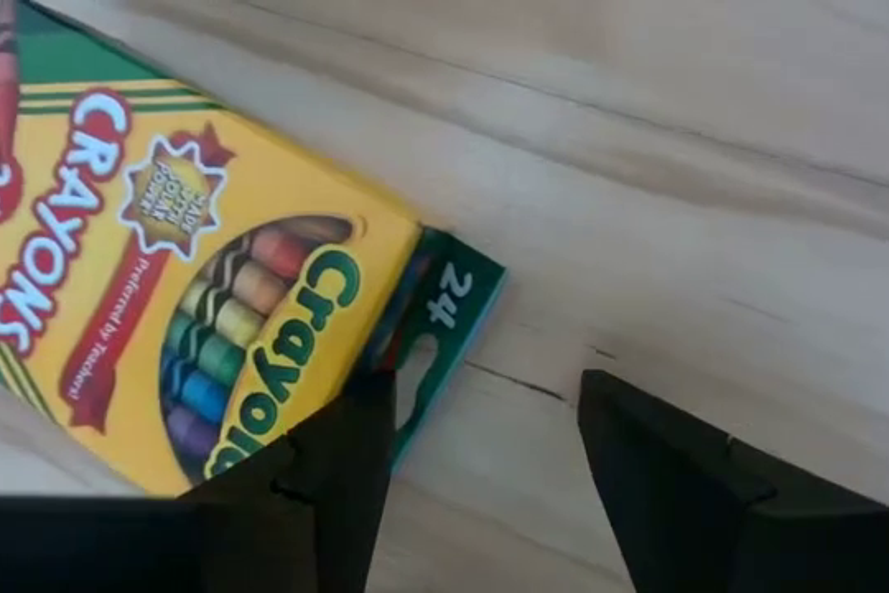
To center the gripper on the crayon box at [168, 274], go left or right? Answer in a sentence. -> Aligning the TCP with the crayon box at [168, 274] requires a shift to the left.
